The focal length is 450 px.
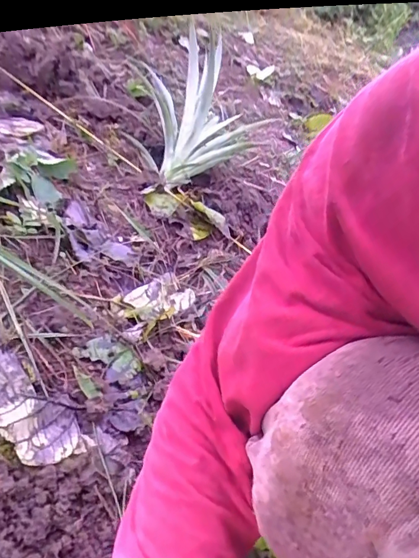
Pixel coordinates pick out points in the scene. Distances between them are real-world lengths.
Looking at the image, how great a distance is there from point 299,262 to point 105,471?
1.172 feet

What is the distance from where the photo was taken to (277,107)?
5.962ft

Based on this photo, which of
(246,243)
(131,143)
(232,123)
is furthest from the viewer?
(232,123)

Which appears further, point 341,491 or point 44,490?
point 44,490

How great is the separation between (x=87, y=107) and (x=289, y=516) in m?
1.033

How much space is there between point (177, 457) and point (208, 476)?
25mm

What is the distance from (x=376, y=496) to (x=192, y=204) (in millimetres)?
764

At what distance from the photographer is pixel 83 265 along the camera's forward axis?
703 millimetres

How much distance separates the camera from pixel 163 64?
158.0 cm

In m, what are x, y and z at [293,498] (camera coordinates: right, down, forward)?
(0.041, 0.109, 0.220)

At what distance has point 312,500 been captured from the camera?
8.33 inches

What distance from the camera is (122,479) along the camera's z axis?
19.48 inches

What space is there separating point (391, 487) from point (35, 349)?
48.0 cm

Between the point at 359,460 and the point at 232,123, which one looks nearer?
the point at 359,460

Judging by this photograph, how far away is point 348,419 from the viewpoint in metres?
0.213

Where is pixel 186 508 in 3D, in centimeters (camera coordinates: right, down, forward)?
(-1.6, 16.0, 30.9)

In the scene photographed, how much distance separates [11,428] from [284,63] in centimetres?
212.5

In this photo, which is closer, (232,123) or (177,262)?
(177,262)

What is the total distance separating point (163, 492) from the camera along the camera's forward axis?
313 mm

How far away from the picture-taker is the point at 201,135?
3.614ft

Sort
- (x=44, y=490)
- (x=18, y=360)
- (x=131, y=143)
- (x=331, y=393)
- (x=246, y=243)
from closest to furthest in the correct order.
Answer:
(x=331, y=393) < (x=44, y=490) < (x=18, y=360) < (x=246, y=243) < (x=131, y=143)

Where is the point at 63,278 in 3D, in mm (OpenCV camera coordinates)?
(-221, -1, 671)

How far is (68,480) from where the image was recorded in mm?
465
